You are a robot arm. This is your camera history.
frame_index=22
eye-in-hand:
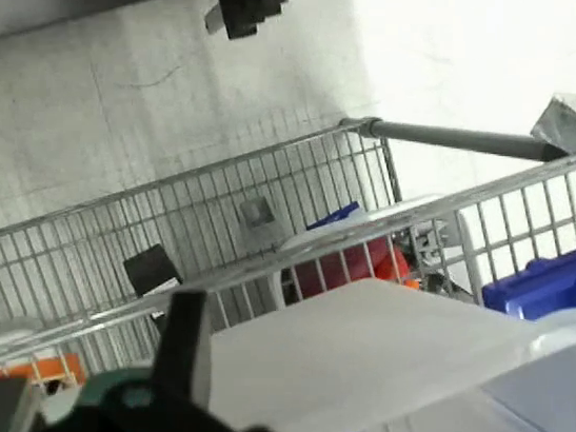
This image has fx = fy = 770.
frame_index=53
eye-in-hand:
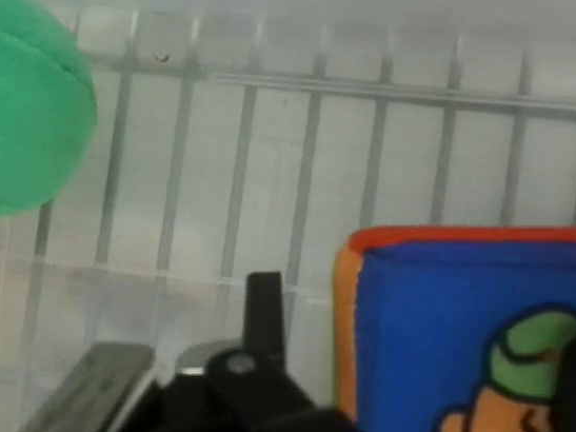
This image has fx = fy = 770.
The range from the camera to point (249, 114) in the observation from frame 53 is 24cm.
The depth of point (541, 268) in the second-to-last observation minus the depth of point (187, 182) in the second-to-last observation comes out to -65cm.
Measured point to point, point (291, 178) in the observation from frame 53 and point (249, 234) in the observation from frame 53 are 2cm apart.
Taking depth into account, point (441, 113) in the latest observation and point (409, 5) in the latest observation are 3cm apart.
